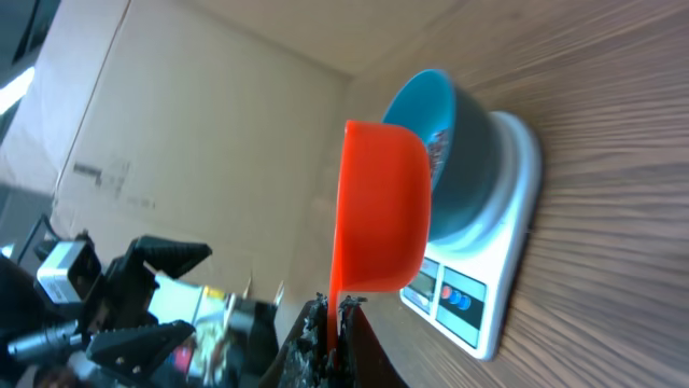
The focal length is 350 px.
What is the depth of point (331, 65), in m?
1.018
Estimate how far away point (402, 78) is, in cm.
68.2
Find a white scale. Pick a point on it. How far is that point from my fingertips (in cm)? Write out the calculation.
Where the fingertips would meet: pixel (341, 320), depth ≈ 9.5 cm
White scale: pixel (455, 294), depth ≈ 32.4 cm
Ahead = object depth − fingertip depth = 32.4 − 9.5 = 22.9 cm
Right of the fingertips ≈ 10.6 cm
Down from the fingertips ≈ 6.1 cm
Distance = √(ahead² + right² + down²) = √(22.9² + 10.6² + 6.1²) = 26.0 cm
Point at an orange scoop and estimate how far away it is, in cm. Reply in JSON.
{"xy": [383, 190], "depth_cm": 10.0}
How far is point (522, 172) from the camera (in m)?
0.286
